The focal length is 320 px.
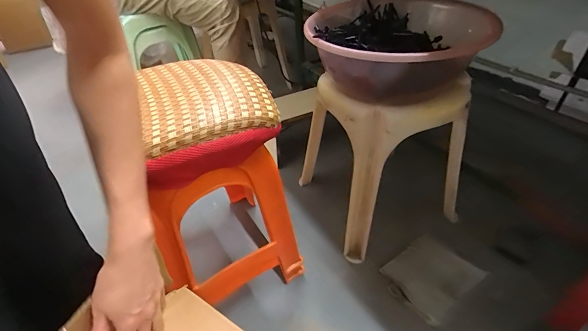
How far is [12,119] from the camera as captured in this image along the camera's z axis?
1.150ft

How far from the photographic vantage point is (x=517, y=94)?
1.35 meters

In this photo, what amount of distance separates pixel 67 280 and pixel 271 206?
14.10 inches

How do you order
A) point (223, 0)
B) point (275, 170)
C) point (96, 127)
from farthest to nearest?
point (223, 0) → point (275, 170) → point (96, 127)

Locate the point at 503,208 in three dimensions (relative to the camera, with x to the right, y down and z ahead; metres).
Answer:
(0.559, 0.115, 0.895)

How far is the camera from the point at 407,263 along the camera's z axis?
31.82 inches

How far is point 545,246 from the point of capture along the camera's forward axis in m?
0.78

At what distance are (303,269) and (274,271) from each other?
0.08m

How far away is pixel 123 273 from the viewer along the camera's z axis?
0.32m

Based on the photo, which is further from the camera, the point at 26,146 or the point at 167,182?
the point at 167,182

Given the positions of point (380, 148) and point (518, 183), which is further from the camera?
point (518, 183)

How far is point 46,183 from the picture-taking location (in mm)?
382

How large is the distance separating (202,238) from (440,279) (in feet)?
2.13

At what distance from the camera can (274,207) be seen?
25.46 inches

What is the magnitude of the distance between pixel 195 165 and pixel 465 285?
0.68 metres

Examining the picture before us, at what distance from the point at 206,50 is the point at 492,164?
1281 millimetres

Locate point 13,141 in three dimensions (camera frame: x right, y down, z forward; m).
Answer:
(-0.330, -0.028, 0.350)

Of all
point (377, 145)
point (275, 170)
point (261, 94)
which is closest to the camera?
point (261, 94)

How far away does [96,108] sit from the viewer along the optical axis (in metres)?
0.31

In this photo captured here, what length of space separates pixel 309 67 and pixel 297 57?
6.74 inches

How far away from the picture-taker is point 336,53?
0.57 metres

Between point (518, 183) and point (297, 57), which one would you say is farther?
point (297, 57)

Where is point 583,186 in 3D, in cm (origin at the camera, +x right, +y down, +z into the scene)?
(86.6, 6.1, 101.8)
